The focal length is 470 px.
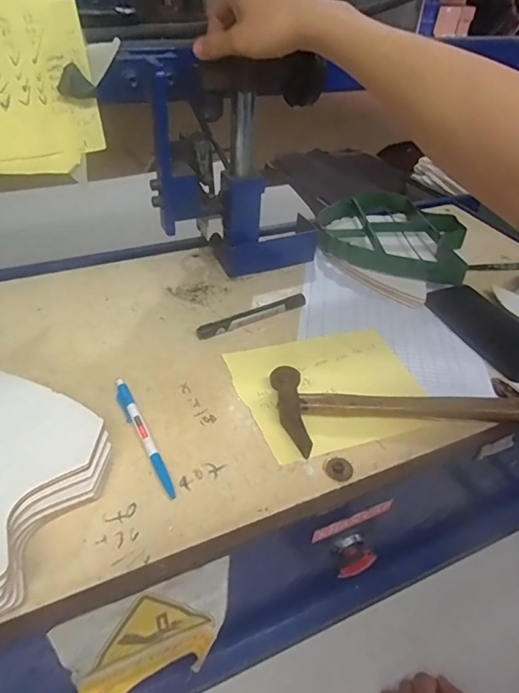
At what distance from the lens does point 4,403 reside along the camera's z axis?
15.17 inches

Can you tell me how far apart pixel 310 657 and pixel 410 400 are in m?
0.364

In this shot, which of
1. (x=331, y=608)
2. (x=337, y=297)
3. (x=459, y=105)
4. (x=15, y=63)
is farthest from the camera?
(x=337, y=297)

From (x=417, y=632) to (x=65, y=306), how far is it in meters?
0.590

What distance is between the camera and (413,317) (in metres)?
0.591

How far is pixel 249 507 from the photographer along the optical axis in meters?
0.388

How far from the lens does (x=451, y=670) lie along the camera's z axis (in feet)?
1.919

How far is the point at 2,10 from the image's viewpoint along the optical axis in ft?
1.335

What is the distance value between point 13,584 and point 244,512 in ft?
0.542

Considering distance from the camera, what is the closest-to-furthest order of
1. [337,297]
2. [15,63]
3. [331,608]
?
[15,63] < [331,608] < [337,297]

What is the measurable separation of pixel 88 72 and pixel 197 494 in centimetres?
43.3

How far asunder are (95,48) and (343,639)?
736 millimetres

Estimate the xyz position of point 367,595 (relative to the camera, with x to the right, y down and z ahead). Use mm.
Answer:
(117, 269, 528)

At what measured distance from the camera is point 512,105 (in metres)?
0.293

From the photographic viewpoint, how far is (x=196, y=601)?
1.275 ft

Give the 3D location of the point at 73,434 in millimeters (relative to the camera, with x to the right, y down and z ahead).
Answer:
(-147, 69, 373)

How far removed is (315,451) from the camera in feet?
1.406

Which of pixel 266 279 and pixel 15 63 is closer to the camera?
pixel 15 63

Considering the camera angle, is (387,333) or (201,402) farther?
(387,333)

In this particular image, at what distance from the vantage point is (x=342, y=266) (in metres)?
0.653

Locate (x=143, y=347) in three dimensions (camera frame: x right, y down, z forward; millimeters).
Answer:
(-128, 1, 519)

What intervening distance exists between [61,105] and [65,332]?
24.4 cm
